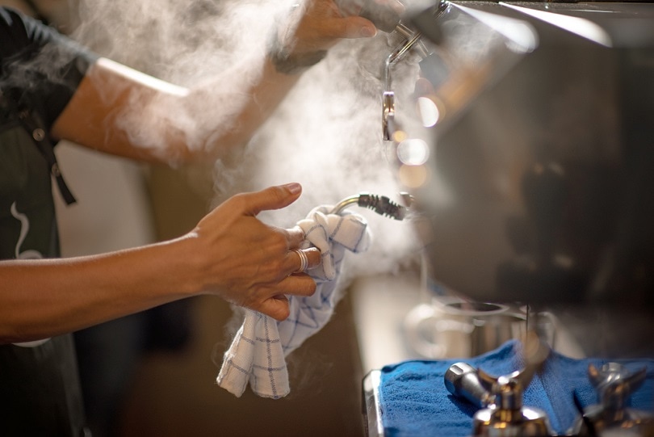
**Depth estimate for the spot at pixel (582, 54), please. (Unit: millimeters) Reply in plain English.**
The z-distance from the camera to the spot at pixel (582, 54) is 834 millimeters.

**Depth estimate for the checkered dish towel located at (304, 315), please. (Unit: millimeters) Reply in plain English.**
The z-distance from the camera to the checkered dish towel located at (304, 315) is 1093 millimeters.

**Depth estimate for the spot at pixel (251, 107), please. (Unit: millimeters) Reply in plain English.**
The z-distance from the camera to the spot at pixel (251, 107) is 1284 millimeters.

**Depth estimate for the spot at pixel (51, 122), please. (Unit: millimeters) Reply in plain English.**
The z-distance from the camera to the spot at pixel (51, 122) is 1276 millimeters.

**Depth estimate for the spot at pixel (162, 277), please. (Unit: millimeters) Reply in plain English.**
The z-distance from the camera to the spot at pixel (162, 277) is 961 millimeters.

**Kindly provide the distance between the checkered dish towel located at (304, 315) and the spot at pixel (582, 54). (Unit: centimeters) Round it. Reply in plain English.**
The segment joining the checkered dish towel located at (304, 315) and the spot at pixel (582, 54) has a length of 45 centimeters.

